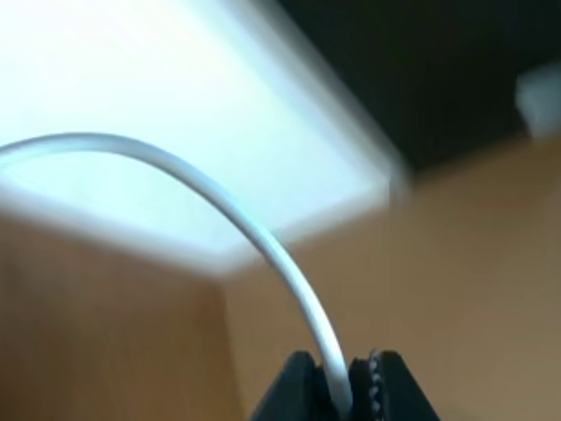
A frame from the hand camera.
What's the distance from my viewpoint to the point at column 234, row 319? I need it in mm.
1079 mm
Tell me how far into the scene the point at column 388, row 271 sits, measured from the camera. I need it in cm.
91.8 cm
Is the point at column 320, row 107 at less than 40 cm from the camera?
Nope
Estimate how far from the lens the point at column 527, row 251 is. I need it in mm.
839 mm
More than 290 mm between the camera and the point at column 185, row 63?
Yep
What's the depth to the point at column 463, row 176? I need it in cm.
91.7 cm
